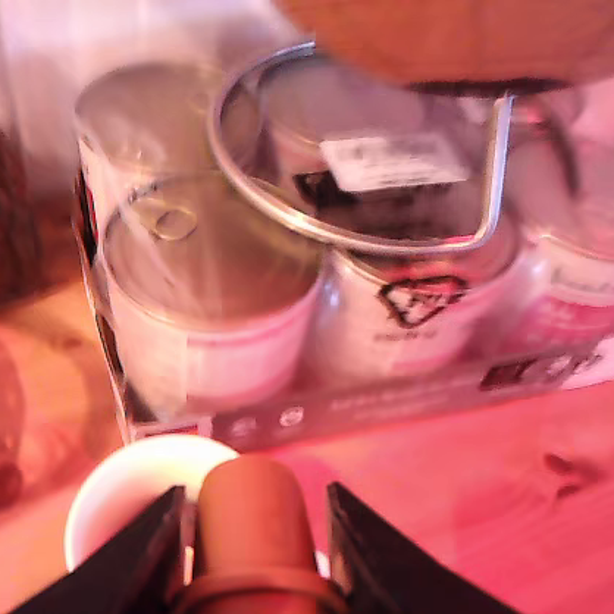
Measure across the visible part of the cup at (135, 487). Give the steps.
Physical span ≈ 7.0 cm
Edge pixels: (67, 525), (219, 442)
Span in the image = sqrt((219 - 67)^2 + (525 - 442)^2) = 173 px
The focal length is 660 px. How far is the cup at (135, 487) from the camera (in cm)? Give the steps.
Depth = focal length * physical span / span in the image = 660 * 7.0 / 173 = 26.7 cm
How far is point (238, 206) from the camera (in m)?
0.314
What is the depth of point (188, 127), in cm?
34.4
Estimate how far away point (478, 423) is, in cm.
39.2
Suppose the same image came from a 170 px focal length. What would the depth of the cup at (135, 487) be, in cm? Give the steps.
Depth = focal length * physical span / span in the image = 170 * 7.0 / 173 = 6.9 cm
